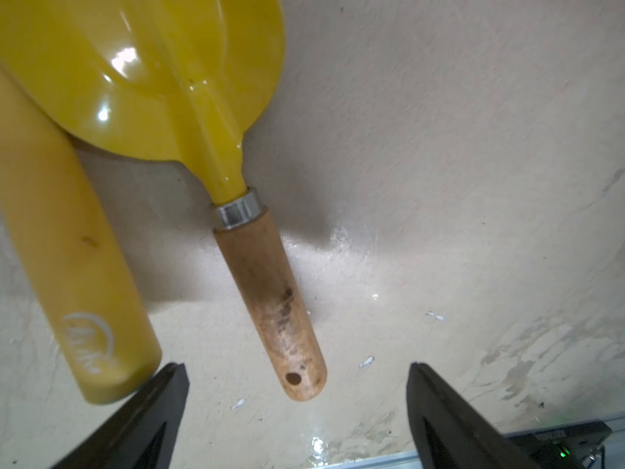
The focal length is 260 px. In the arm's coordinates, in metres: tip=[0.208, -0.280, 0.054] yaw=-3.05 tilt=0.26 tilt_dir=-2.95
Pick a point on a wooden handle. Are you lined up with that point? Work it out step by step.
Wooden handle: pixel (268, 300)
Going straight down, the gripper lands at: (293, 356)
Gap right in the image ≈ -0.008 m
Gap up in the image ≈ 0.025 m
Image right, in the arm's axes = (cos(yaw), sin(yaw)) = (cos(-3.05), sin(-3.05)) = (-0.996, -0.091)
Image up, in the arm's axes = (-sin(yaw), cos(yaw)) = (0.091, -0.996)
Move = gap right × image right + gap up × image up = -0.008 × (-0.996, -0.091) + 0.025 × (0.091, -0.996) = (0.010, -0.024) m
New position = tip + move = (0.208, -0.280) + (0.010, -0.024) = (0.218, -0.304) m
Distance to move = √(0.010² + (-0.024)²) = 0.026 m
Lined up (within 0.02 m)? 0.026 ≥ 0.02, so no
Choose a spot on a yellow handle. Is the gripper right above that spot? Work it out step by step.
Yellow handle: pixel (57, 227)
Going straight down, the gripper lands at: (293, 356)
Gap right in the image ≈ -0.063 m
Gap up in the image ≈ 0.057 m
Image right, in the arm's axes = (cos(yaw), sin(yaw)) = (cos(-3.05), sin(-3.05)) = (-0.996, -0.091)
Image up, in the arm's axes = (-sin(yaw), cos(yaw)) = (0.091, -0.996)
Move = gap right × image right + gap up × image up = -0.063 × (-0.996, -0.091) + 0.057 × (0.091, -0.996) = (0.068, -0.051) m
New position = tip + move = (0.208, -0.280) + (0.068, -0.051) = (0.276, -0.331) m
Distance to move = √(0.068² + (-0.051)²) = 0.085 m
Lined up (within 0.02 m)? 0.085 ≥ 0.02, so no
